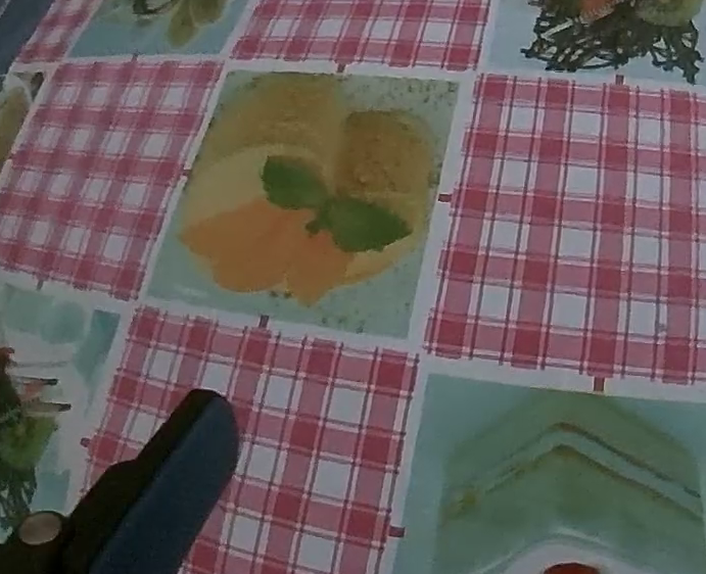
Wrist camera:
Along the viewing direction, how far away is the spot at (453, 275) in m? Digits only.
0.224
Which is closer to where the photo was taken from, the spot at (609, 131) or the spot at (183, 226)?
spot at (609, 131)
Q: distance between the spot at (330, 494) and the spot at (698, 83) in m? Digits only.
0.218
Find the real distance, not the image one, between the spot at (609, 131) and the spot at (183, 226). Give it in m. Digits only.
0.181
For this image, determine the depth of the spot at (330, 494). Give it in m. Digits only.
0.205
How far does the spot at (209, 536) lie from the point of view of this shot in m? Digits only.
0.209
